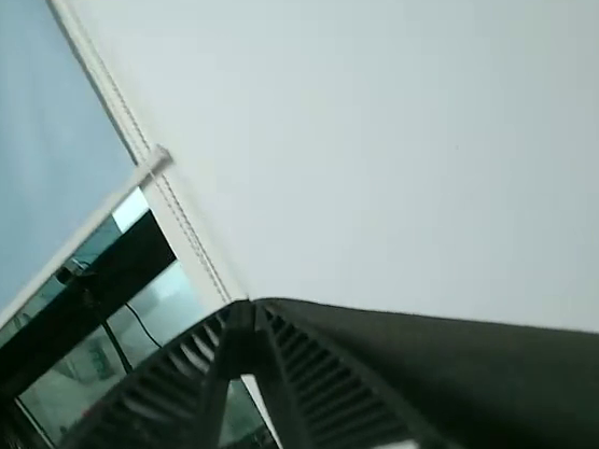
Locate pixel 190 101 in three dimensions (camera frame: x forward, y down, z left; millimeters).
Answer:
(600, -152, 135)

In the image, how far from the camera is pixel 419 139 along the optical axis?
1.631 feet

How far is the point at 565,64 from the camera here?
0.448 meters

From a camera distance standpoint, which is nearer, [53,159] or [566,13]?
[566,13]

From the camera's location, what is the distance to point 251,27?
0.559 metres

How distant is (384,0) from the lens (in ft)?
1.640

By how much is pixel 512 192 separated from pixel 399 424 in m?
0.431

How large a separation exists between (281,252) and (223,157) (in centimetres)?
13.5

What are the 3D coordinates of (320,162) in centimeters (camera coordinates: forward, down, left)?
(53.8, -6.8, -2.3)

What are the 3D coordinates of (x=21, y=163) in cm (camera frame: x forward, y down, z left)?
(75.9, -9.7, 44.1)

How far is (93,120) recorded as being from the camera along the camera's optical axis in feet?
2.254

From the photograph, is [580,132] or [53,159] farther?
[53,159]

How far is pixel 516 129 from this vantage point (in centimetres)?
46.6

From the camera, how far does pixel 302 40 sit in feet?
1.759

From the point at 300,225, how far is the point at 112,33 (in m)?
0.364

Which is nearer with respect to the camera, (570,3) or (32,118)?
(570,3)

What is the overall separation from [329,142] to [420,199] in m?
0.114

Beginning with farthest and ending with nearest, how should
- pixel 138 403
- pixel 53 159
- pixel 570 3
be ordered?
pixel 53 159 > pixel 570 3 > pixel 138 403

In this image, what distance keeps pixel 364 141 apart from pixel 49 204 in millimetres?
507

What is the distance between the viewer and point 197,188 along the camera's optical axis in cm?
60.4

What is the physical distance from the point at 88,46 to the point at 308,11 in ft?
1.052

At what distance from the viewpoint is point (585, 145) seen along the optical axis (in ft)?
1.470

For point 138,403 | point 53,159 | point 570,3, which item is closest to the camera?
point 138,403
